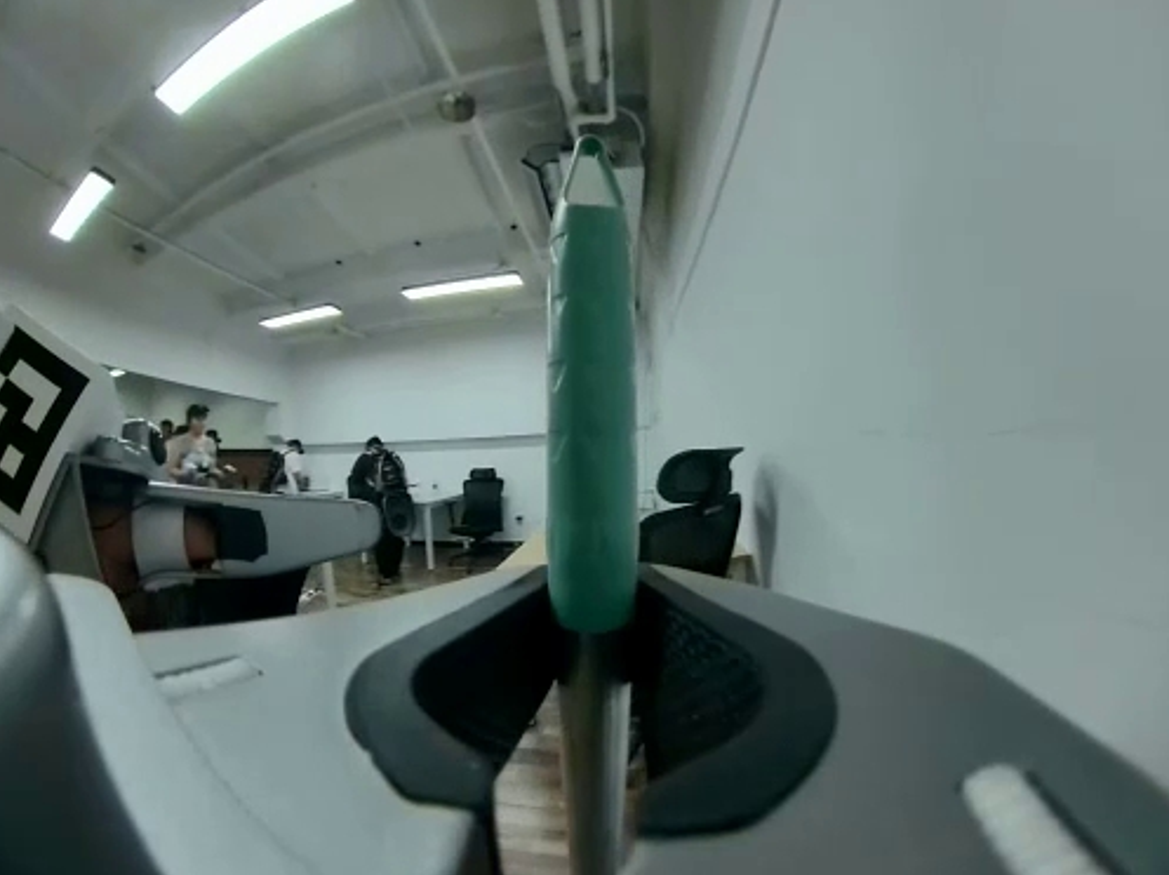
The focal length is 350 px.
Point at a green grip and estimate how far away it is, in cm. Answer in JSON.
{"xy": [591, 391], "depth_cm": 8.9}
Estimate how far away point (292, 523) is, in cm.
10.7
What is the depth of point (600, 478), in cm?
8.7
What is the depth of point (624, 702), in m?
0.084
